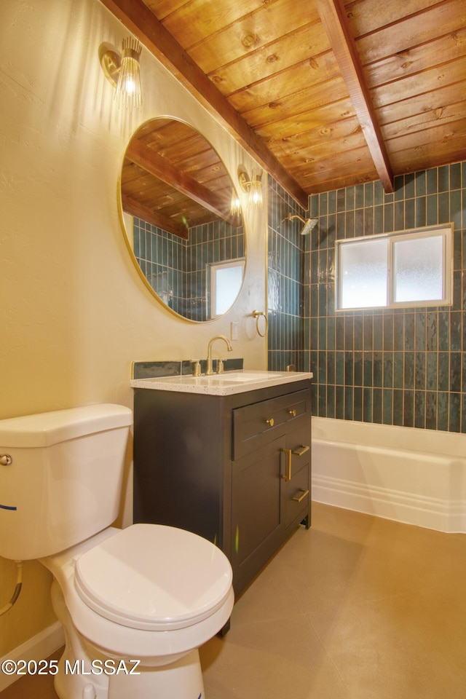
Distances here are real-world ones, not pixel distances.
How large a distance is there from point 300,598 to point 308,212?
294 centimetres

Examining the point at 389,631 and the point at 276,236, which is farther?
the point at 276,236

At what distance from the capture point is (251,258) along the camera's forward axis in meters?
2.29

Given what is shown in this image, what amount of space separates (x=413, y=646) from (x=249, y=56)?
2559 mm

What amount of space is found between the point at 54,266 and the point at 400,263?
265 cm

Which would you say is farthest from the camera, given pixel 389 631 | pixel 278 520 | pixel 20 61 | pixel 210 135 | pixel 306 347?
pixel 306 347

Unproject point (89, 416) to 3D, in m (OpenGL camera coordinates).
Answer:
(-0.45, -0.21, -1.06)

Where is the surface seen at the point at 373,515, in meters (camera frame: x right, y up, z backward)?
(0.89, -1.05, -2.15)

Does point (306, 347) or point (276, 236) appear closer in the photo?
point (276, 236)

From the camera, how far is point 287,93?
1877 mm

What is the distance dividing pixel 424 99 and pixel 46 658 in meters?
3.11

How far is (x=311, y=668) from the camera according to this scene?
111 centimetres

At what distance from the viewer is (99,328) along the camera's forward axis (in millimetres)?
1287

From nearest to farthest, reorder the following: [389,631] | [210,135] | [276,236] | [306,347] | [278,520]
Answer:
[389,631] < [278,520] < [210,135] < [276,236] < [306,347]

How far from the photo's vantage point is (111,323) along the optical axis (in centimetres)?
134

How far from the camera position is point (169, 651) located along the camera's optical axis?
74 centimetres

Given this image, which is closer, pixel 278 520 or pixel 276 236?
pixel 278 520

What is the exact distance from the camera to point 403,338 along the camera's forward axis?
2758 millimetres

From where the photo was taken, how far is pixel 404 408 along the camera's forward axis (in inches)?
108

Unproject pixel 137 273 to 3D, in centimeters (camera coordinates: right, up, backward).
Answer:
(-41, 32, -144)

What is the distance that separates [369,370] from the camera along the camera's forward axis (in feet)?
9.48

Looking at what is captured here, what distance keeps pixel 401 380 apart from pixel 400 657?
197cm

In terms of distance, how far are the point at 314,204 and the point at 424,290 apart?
4.05ft
